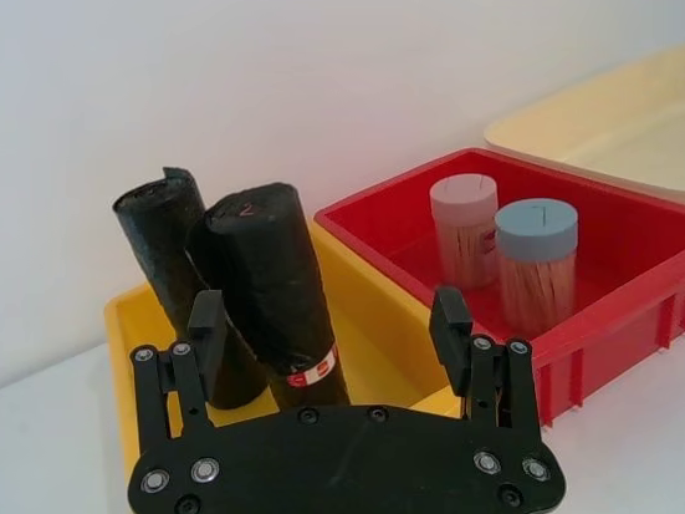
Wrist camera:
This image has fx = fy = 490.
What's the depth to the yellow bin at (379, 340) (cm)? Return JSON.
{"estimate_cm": 36.0}
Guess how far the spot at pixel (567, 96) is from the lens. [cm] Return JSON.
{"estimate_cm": 55.7}
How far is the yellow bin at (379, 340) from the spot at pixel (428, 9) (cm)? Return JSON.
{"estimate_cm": 33.9}
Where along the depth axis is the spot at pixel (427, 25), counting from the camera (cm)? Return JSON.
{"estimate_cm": 49.7}
